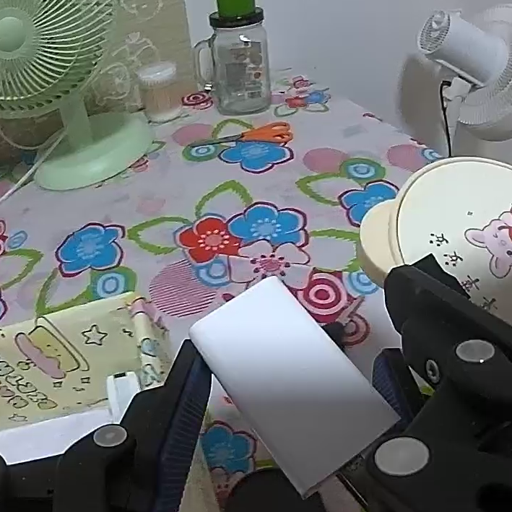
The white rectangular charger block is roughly 1.0 in across.
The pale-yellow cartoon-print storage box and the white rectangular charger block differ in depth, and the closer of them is the white rectangular charger block.
